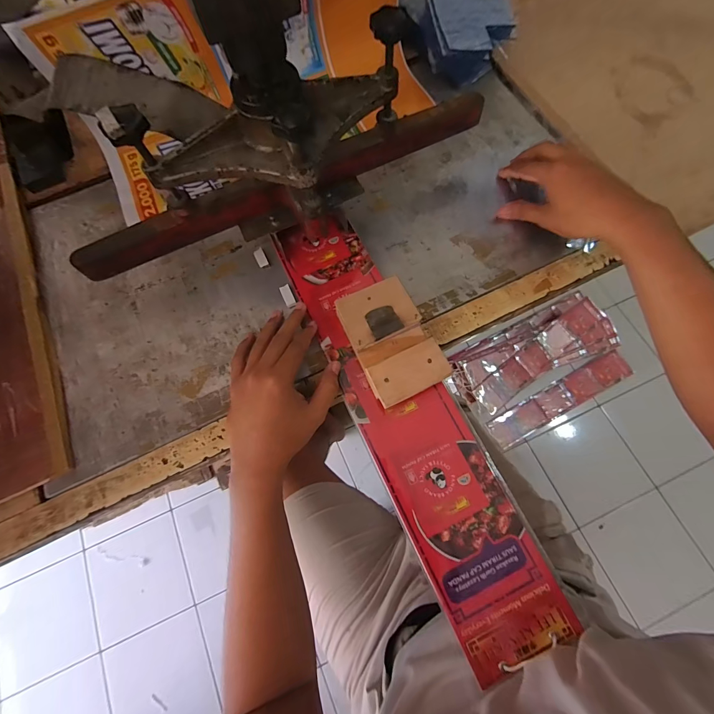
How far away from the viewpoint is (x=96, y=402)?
0.395 m

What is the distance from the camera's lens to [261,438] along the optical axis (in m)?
0.336

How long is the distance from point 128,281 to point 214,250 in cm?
11.7

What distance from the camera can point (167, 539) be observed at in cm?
118.7

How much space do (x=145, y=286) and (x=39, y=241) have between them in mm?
174

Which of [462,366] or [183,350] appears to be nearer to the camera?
[183,350]

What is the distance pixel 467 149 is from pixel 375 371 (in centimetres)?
36.8

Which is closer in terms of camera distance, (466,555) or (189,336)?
(466,555)

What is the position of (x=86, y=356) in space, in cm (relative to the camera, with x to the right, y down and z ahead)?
(-32.1, -0.1, 41.8)

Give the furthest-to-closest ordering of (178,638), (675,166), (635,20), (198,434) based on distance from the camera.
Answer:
(178,638)
(635,20)
(675,166)
(198,434)

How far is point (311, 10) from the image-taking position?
18.88 inches

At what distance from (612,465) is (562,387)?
0.333 m

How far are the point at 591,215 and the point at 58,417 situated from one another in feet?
2.021

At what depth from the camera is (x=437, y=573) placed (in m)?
0.332

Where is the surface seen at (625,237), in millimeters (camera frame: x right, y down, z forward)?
(271, -120, 354)

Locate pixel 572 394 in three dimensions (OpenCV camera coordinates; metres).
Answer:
(0.776, 0.136, 1.263)

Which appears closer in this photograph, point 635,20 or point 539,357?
point 635,20

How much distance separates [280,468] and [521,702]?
0.260 meters

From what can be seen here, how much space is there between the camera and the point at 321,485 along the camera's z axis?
0.636 m

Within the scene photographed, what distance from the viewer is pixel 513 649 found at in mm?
312

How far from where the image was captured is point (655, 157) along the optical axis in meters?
0.470

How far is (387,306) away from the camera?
37.9 centimetres

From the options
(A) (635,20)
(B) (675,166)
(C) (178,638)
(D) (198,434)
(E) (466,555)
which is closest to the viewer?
(E) (466,555)
